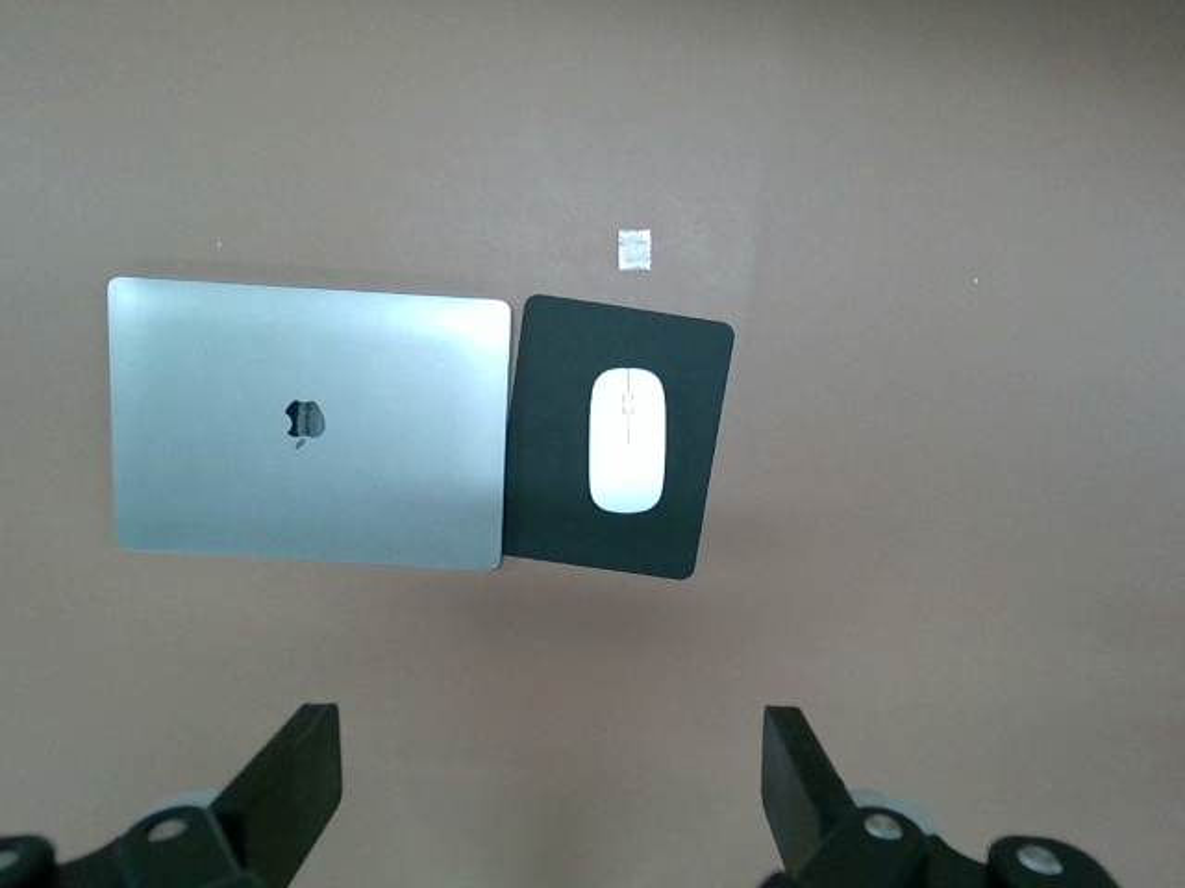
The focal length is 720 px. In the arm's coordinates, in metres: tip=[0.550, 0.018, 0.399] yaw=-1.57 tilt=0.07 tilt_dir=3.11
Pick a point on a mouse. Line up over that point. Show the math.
Mouse: at (628, 439)
Spot straight below the gripper: (586, 448)
Error right in the picture: about 0.033 m
Error up in the picture: about 0.006 m
Picture right, in the arm's axes = (cos(yaw), sin(yaw)) = (cos(-1.57), sin(-1.57)) = (0.001, -1.000)
Picture up, in the arm's axes = (-sin(yaw), cos(yaw)) = (1.000, 0.001)
Move = error right * picture right + error up * picture up = 0.033 * (0.001, -1.000) + 0.006 * (1.000, 0.001) = (0.006, -0.033) m
Target = tip + move = (0.550, 0.018) + (0.006, -0.033) = (0.556, -0.015) m
Length of the move = sqrt(0.006^2 + (-0.033)^2) = 0.034 m
Lined up before moving (within 0.02 m)? 0.034 >= 0.02, so no
